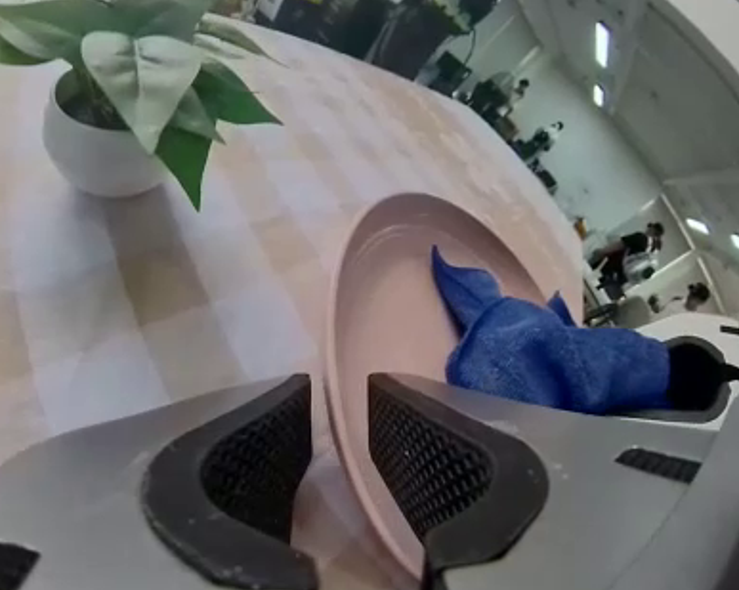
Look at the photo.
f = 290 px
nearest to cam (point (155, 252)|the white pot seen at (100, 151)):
the white pot seen at (100, 151)
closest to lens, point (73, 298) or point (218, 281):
point (73, 298)
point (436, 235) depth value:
0.198 metres
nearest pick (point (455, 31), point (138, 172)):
point (138, 172)
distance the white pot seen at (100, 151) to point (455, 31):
2.035 metres
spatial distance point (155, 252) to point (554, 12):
6.293 metres
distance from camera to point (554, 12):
3.003 metres
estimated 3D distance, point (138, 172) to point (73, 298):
0.056 metres
